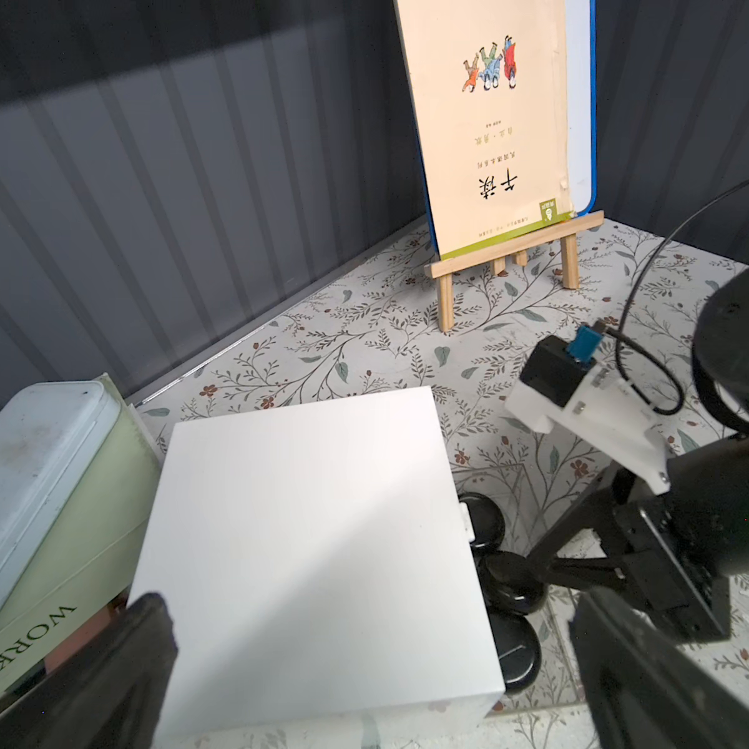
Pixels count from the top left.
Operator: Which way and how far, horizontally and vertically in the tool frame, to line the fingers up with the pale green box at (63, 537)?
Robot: Left by 20.4 centimetres, down by 12.9 centimetres.
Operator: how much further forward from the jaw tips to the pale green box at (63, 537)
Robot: Approximately 14.2 centimetres.
